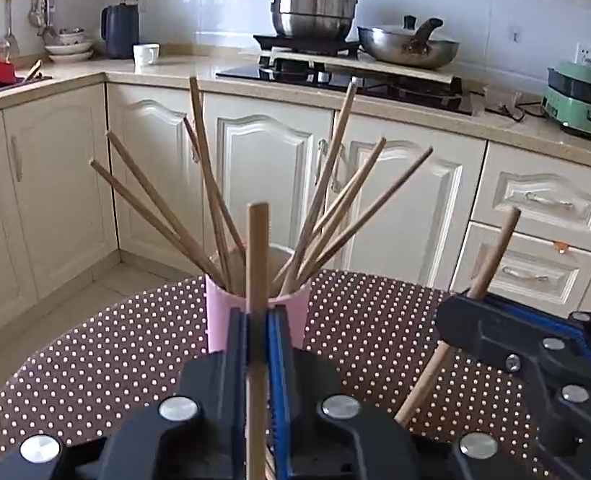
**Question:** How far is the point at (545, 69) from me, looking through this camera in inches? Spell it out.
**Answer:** fifty-two inches

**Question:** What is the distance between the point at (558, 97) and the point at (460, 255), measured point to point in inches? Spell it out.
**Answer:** twenty-two inches

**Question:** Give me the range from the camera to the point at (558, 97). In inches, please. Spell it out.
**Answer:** forty-two inches

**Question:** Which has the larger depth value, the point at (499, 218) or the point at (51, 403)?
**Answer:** the point at (499, 218)

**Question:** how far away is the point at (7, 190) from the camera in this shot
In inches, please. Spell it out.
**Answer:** forty-three inches

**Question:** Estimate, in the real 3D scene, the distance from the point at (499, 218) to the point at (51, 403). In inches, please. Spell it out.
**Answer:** forty-two inches

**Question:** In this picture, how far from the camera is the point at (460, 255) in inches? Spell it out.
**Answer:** forty-six inches

